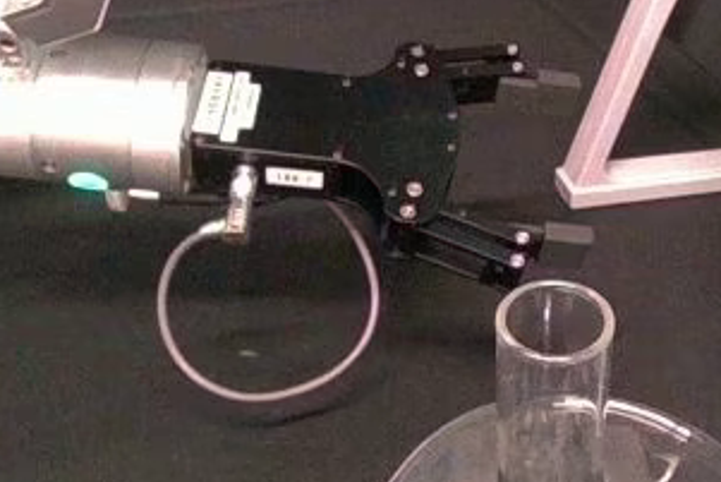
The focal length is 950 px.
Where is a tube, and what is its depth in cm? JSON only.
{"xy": [554, 322], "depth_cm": 14.3}
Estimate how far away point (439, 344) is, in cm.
41.9
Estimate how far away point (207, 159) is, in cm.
33.9
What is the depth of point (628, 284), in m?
0.472
